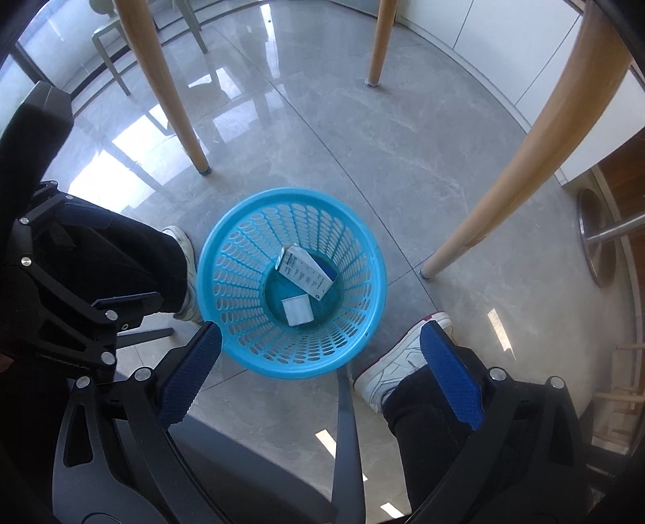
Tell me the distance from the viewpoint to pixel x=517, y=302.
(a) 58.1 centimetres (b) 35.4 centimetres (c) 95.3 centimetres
(a) 58.1 centimetres
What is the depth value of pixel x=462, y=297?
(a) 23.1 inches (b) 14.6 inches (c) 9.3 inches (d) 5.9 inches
(a) 23.1 inches
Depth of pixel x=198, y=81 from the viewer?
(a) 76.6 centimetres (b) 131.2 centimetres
(a) 76.6 centimetres
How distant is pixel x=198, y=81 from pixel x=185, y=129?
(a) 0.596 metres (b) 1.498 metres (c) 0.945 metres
(a) 0.596 metres
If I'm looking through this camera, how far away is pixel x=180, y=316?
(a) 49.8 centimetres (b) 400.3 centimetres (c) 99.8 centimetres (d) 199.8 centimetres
(a) 49.8 centimetres
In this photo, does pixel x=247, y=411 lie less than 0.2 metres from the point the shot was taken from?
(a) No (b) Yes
(a) No
